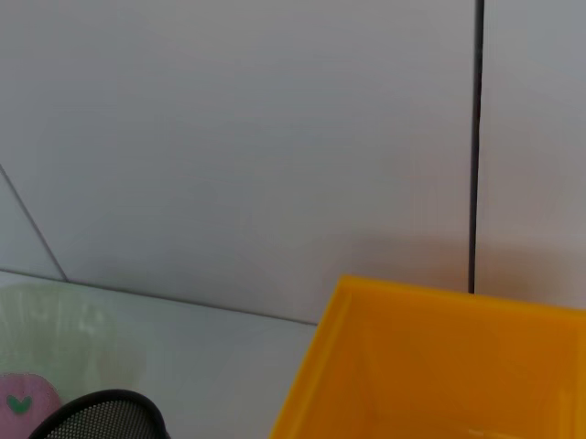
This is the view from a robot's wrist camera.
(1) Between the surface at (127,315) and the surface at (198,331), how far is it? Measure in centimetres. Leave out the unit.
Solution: 7.5
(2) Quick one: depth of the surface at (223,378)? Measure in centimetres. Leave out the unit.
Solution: 43.2
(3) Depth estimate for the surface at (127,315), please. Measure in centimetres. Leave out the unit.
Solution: 50.4
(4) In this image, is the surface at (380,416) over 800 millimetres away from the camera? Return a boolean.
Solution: False
